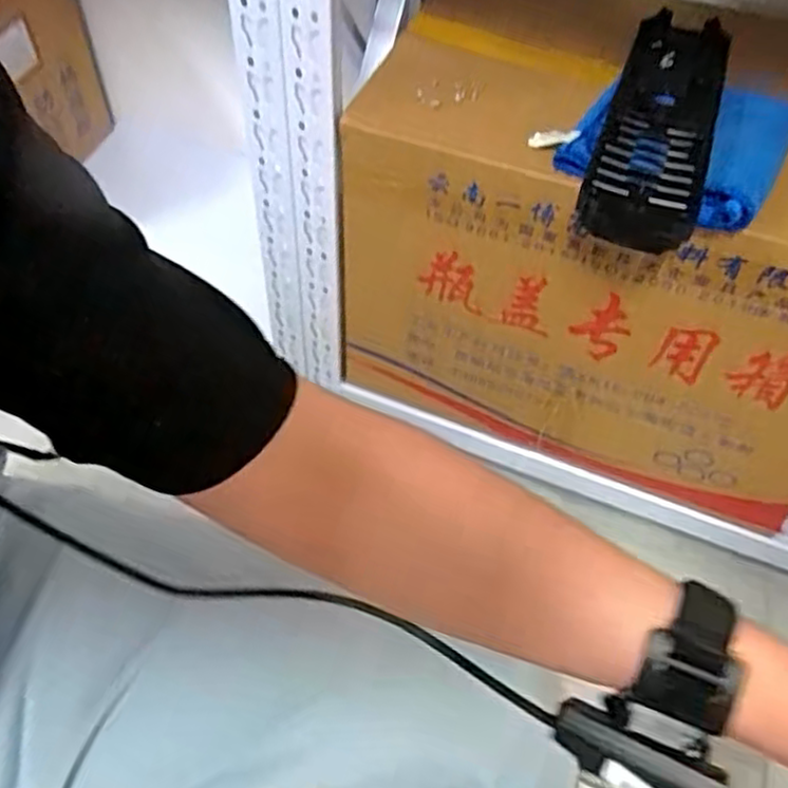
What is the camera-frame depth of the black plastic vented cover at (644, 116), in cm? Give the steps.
Edges: (671, 12), (617, 246)
Physical span across the view ≈ 22.2 cm
Span in the image = sqrt((671 - 617)^2 + (246 - 12)^2) = 240 px
Focal length ≈ 750 px
Depth = focal length * physical span / span in the image = 750 * 22.2 / 240 = 69.4 cm
